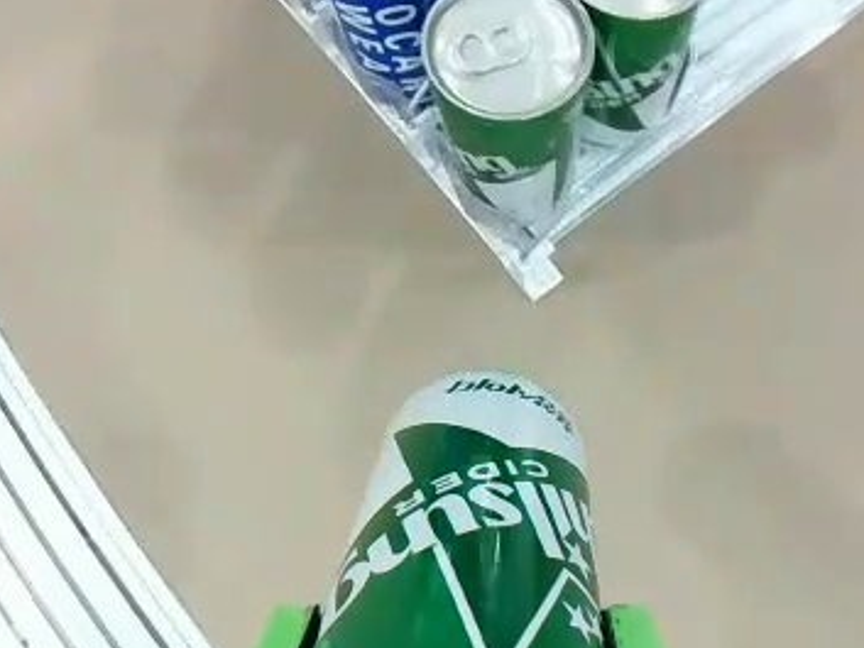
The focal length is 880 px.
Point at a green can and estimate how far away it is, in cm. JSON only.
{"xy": [510, 42], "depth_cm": 25.3}
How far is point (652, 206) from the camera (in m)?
0.385
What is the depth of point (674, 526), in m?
0.377
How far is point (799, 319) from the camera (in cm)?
37.5
